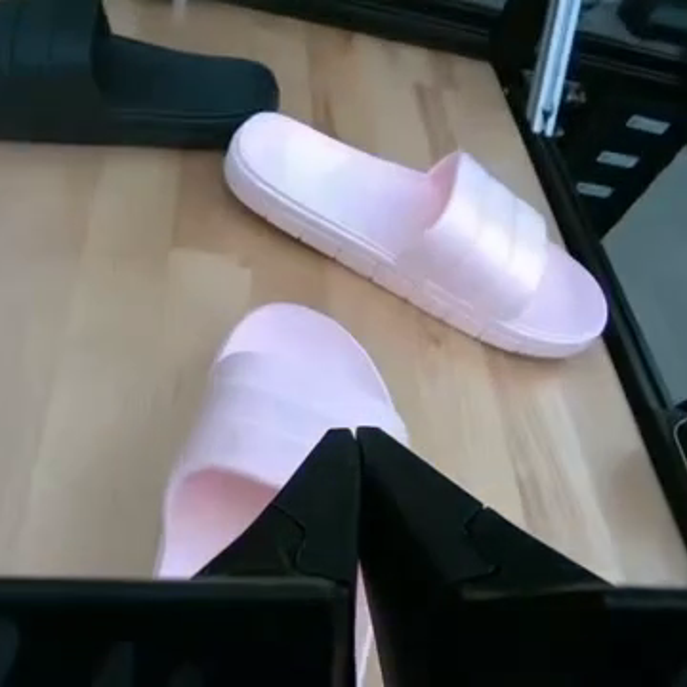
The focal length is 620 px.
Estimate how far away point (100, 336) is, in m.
0.31
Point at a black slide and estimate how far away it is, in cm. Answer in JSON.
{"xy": [27, 75], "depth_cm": 34.6}
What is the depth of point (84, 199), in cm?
36.2
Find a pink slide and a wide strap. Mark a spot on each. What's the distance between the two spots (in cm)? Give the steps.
Pink slide: at (430, 229), depth ≈ 34.0 cm
Wide strap: at (476, 260), depth ≈ 34.1 cm
Offset in the image plane ≈ 3.0 cm
Depth offset = 34.1 − 34.0 = 0.1 cm
Straight-line distance = √(offset in the image plane² + depth offset²) = √(3.0² + 0.1²) = 3.0 cm
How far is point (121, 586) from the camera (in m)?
0.04
